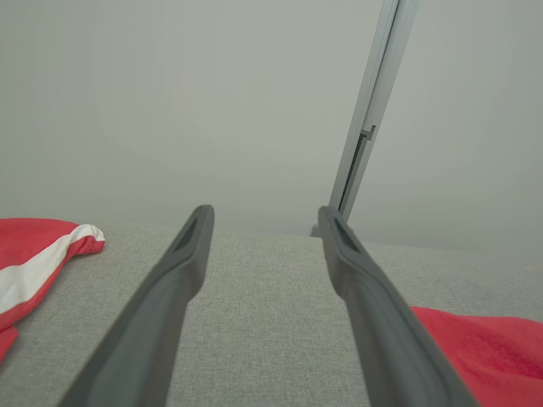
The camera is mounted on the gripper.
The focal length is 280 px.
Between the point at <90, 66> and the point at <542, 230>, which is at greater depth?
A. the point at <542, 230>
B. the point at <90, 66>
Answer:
A
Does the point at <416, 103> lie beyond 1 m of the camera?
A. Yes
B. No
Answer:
B
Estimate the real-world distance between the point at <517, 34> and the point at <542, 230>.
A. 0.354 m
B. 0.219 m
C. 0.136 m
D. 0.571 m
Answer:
D
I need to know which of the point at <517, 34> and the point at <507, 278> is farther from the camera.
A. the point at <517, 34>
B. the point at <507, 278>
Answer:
A
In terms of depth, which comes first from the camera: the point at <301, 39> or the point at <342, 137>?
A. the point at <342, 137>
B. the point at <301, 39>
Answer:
B
